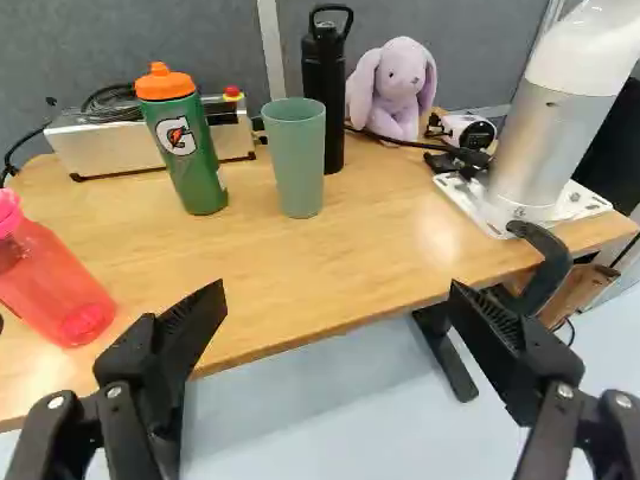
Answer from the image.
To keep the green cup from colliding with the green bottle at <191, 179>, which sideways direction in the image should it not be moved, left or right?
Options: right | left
left

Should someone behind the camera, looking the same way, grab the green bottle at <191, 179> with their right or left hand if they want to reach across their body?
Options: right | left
right

